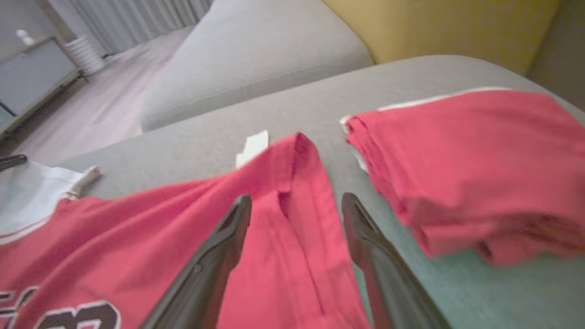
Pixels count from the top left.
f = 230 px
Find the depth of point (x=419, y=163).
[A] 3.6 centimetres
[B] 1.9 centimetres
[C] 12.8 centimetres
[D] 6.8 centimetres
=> [C]
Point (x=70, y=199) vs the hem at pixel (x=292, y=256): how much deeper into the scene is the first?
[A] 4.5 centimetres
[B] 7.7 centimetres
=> [B]
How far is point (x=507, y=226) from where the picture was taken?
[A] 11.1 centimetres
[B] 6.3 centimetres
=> [A]
